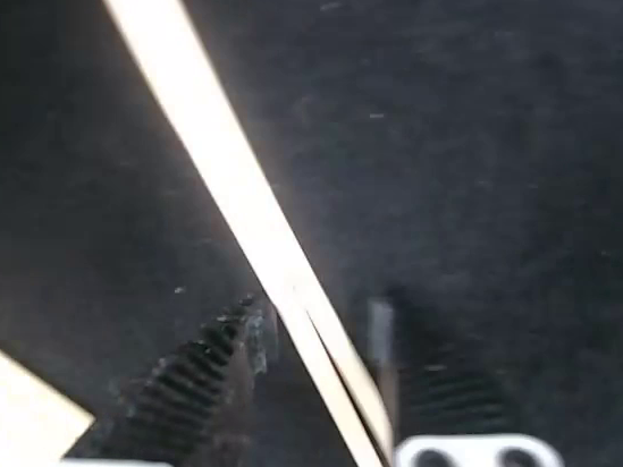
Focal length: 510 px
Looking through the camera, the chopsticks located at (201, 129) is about 4.0 inches away.
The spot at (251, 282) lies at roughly 4.7 inches from the camera.
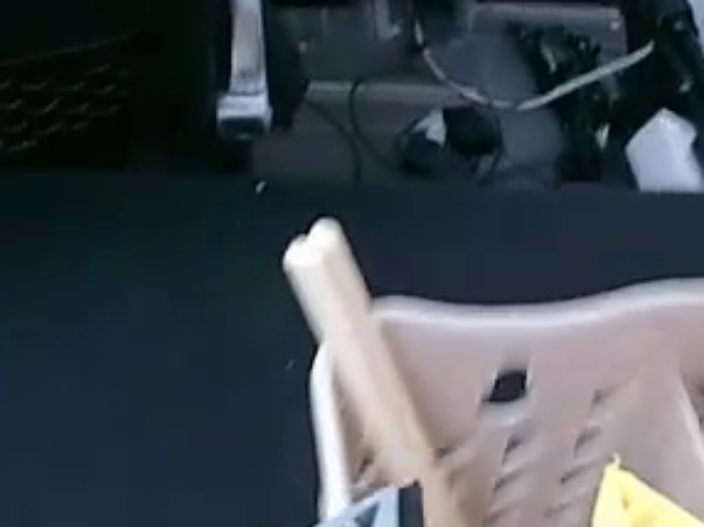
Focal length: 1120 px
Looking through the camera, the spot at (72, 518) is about 13.5 inches away.
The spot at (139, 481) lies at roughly 13.9 inches from the camera.
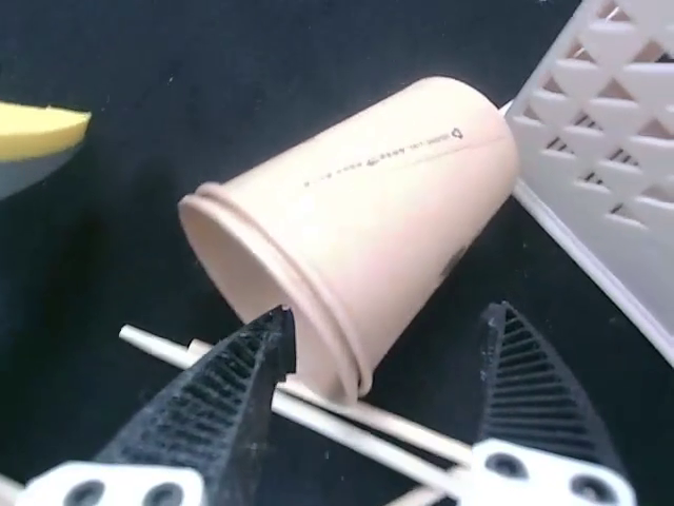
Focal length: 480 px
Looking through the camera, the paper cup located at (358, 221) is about 4.8 inches away.
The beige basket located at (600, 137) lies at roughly 6.1 inches from the camera.
